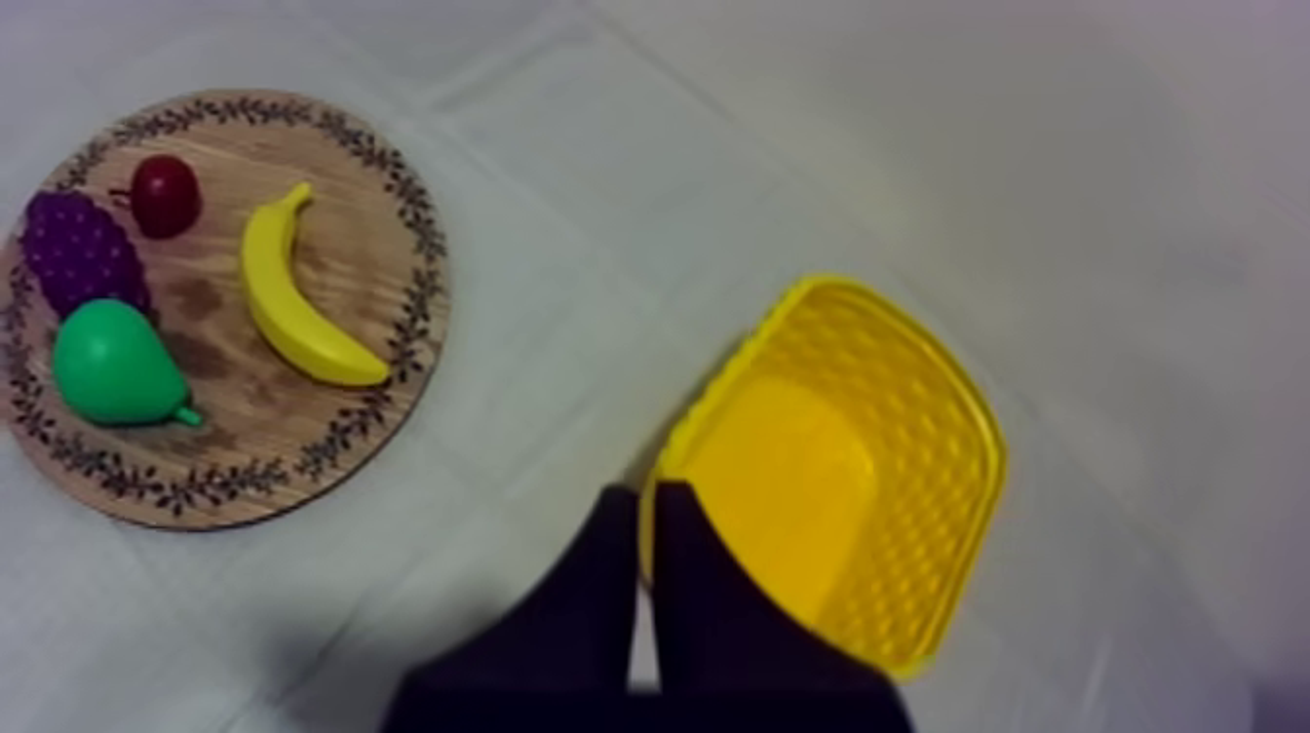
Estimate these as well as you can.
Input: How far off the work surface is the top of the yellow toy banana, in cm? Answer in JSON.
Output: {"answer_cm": 3.6}
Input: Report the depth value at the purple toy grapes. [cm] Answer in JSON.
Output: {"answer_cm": 31.8}
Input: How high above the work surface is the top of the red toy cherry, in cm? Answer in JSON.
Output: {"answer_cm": 3.9}
